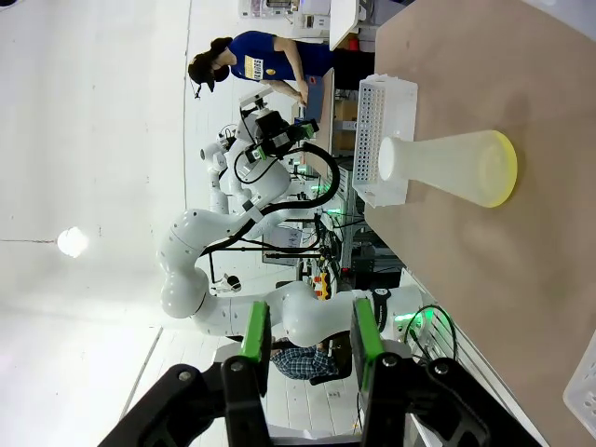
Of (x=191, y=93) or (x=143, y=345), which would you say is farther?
(x=191, y=93)

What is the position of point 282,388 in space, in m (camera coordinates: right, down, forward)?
(-0.173, 1.601, 3.120)

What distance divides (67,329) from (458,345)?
4.531 metres

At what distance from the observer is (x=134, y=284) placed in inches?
182.56

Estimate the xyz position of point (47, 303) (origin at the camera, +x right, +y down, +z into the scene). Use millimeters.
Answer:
(-3715, 1088, 3897)

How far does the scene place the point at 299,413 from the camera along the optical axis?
282.6cm

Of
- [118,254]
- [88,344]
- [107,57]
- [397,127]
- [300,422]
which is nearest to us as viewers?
[397,127]

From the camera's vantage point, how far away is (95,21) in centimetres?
356.2

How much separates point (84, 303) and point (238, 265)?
2.372m

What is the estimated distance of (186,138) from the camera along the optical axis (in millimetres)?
4435

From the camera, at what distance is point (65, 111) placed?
3.903 metres

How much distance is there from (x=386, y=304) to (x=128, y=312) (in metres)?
4.138

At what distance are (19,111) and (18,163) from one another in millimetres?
834

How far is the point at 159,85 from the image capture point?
411.2 cm

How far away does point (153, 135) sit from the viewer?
4324mm

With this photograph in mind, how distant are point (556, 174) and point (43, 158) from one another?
5726 mm

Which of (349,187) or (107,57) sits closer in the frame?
(349,187)

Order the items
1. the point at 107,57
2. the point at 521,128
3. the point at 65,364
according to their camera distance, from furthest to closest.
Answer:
the point at 107,57, the point at 65,364, the point at 521,128

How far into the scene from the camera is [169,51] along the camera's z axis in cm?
398.0

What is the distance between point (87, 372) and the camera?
2.931 metres

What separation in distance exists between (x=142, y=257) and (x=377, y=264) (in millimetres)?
4023

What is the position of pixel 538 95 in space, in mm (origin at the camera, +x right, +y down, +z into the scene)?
(282, -158, 304)

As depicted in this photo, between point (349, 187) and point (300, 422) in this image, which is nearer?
point (349, 187)
